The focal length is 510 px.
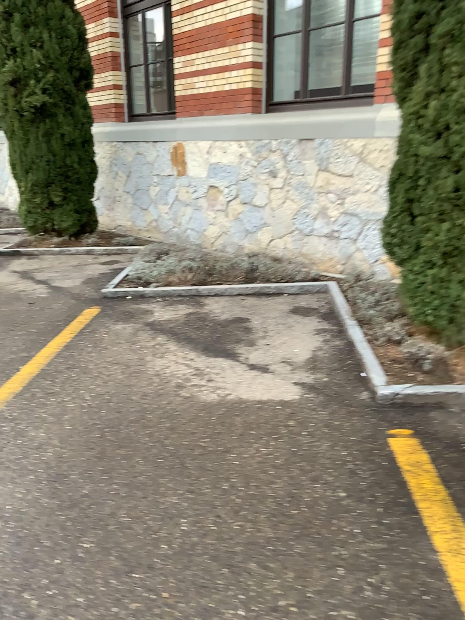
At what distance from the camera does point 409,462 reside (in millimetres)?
2336

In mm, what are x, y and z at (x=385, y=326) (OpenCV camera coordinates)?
(1066, 165, 3559)

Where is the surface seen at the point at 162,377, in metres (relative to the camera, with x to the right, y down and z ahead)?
(-0.45, 0.49, 3.34)

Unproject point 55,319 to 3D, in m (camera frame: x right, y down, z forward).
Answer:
(-1.56, 0.15, 4.56)

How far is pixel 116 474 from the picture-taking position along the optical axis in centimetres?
235

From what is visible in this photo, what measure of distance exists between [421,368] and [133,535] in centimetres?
191

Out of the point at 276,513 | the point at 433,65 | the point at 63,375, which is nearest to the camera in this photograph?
the point at 276,513

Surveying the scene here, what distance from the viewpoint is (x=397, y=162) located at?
308cm

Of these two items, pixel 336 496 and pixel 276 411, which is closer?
pixel 336 496

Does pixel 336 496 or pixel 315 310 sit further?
pixel 315 310

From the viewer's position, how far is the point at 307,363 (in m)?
3.44

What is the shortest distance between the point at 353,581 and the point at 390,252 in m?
2.08

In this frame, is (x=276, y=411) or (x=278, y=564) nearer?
(x=278, y=564)

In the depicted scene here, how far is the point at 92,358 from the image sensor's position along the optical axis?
369cm

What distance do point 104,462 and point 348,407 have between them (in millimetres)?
1342

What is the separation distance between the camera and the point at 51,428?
277 cm

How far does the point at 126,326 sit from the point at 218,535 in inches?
102

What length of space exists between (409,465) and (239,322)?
2.21 m

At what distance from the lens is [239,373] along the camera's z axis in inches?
132

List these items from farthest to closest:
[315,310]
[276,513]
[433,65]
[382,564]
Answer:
[315,310], [433,65], [276,513], [382,564]

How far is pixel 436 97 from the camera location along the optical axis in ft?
8.99

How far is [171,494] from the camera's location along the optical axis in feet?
7.23

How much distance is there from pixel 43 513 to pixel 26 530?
0.32ft
